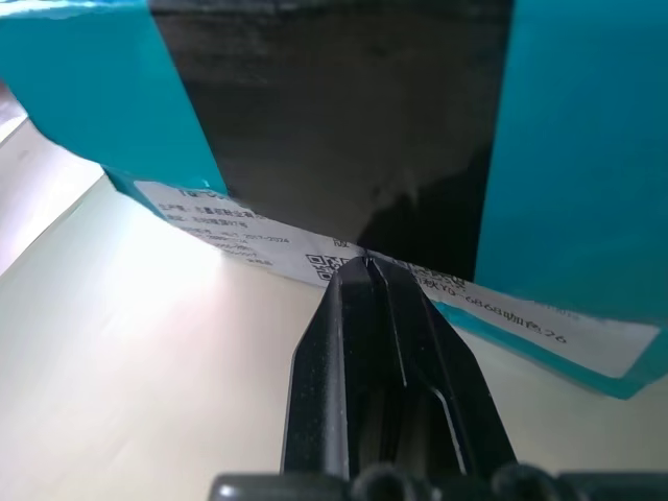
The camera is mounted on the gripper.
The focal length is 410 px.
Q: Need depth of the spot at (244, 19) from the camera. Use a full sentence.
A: The spot at (244, 19) is at a depth of 2.4 inches.
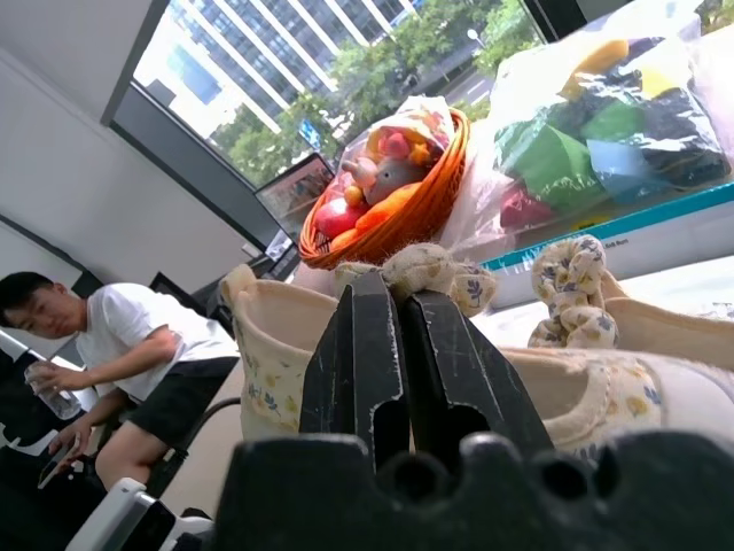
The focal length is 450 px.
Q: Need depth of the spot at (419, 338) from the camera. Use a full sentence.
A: The spot at (419, 338) is at a depth of 3.0 inches.
